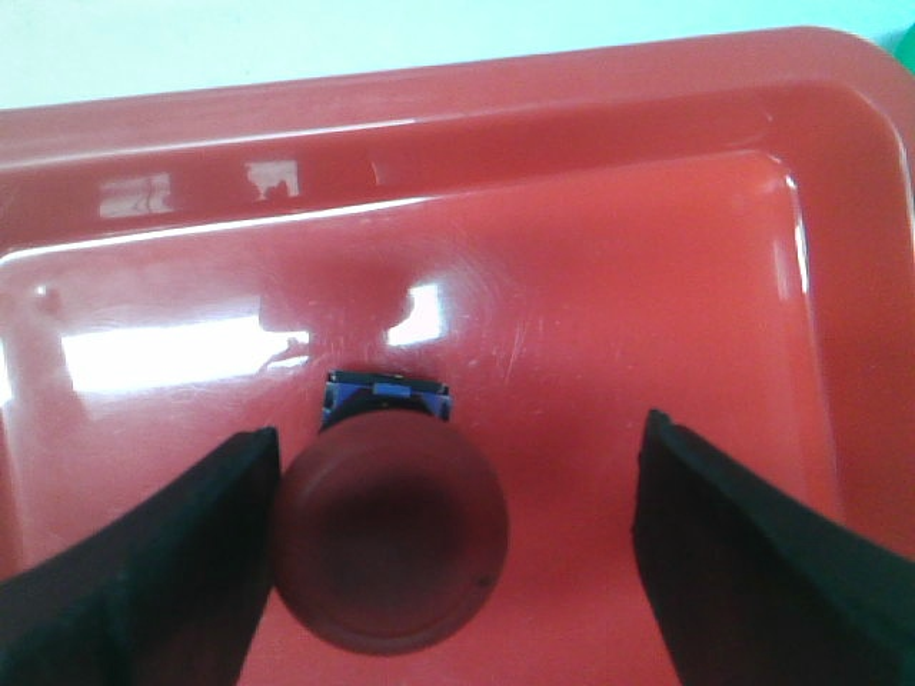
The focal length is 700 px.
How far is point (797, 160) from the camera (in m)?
0.196
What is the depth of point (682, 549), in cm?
9.9
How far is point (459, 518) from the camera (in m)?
0.110
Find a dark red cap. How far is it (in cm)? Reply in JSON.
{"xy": [389, 536], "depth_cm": 10.9}
